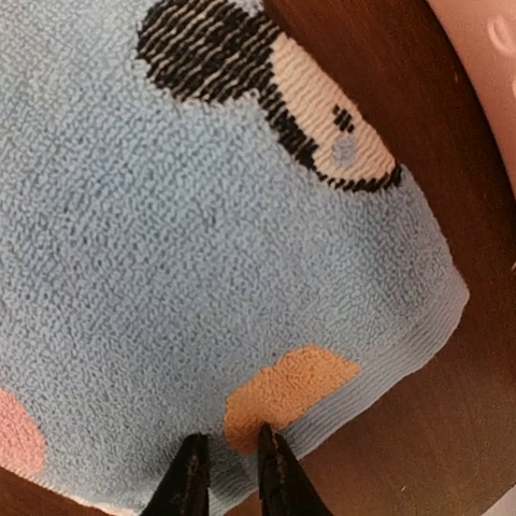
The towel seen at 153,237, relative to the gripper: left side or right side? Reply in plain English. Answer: For alignment with the towel seen at 153,237, the direction of travel is left.
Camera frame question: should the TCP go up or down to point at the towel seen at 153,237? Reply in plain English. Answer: Going by the hand-eye camera, the hand must shift toward the towel seen at 153,237 up.
